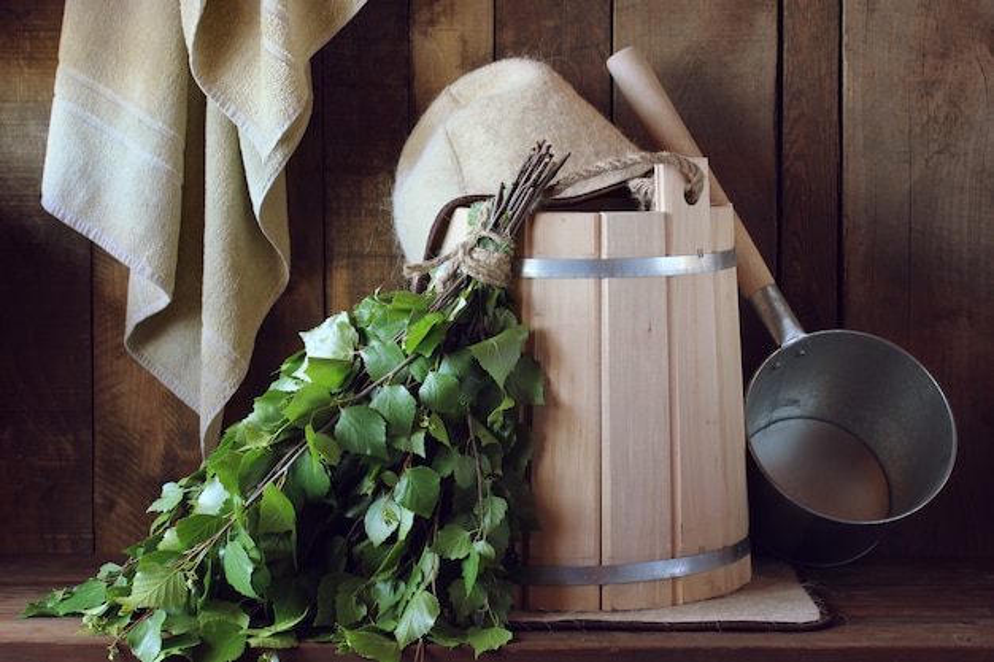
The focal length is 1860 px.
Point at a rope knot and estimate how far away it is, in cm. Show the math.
Position in the image: (472, 259)
Opposite edges: (404, 272), (513, 251)
Size in the image = sqrt((513 - 404)^2 + (272 - 251)^2) = 111 px
True size ≈ 7.5 cm
Depth = focal length * true size / size in the image = 1860 * 7.5 / 111 = 125.7 cm
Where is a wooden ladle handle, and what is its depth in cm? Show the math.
Position in the image: (681, 143)
Opposite edges: (618, 51), (764, 286)
Size in the image = sqrt((764 - 618)^2 + (286 - 51)^2) = 277 px
True size ≈ 20.8 cm
Depth = focal length * true size / size in the image = 1860 * 20.8 / 277 = 139.7 cm
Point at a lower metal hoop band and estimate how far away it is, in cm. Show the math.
Position in the image: (632, 569)
Opposite edges: (516, 581), (748, 553)
Size in the image = sqrt((748 - 516)^2 + (581 - 553)^2) = 234 px
True size ≈ 16.0 cm
Depth = focal length * true size / size in the image = 1860 * 16.0 / 234 = 127.2 cm
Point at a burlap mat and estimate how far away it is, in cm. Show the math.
Position in the image: (707, 615)
Opposite edges: (510, 624), (818, 599)
Size in the image = sqrt((818 - 510)^2 + (624 - 599)^2) = 309 px
True size ≈ 21.3 cm
Depth = focal length * true size / size in the image = 1860 * 21.3 / 309 = 128.2 cm
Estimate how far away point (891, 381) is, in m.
1.426
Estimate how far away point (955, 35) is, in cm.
147.3
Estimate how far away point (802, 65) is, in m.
1.485
